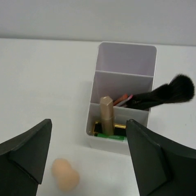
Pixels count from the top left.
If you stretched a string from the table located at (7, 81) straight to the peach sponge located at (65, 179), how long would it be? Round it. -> 30 cm.
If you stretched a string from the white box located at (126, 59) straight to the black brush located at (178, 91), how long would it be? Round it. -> 12 cm.
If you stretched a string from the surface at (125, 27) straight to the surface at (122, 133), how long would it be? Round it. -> 29 cm.
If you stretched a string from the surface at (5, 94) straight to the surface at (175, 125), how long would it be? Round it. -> 40 cm.
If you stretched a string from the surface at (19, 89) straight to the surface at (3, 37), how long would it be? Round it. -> 25 cm.
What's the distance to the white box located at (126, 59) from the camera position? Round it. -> 29 cm.
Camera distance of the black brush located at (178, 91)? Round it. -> 20 cm.
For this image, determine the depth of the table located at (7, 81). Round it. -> 42 cm.
